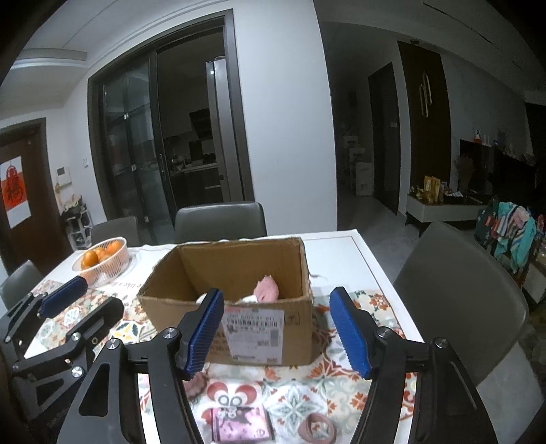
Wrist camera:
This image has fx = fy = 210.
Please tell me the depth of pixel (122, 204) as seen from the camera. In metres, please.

1.657 metres.

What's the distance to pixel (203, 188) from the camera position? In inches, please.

133.3 inches.

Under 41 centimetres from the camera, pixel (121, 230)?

No.

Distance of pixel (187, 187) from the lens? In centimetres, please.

339.5 centimetres.

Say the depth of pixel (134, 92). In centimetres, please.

118.7 centimetres.

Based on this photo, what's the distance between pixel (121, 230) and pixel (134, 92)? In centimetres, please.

138.4 centimetres.

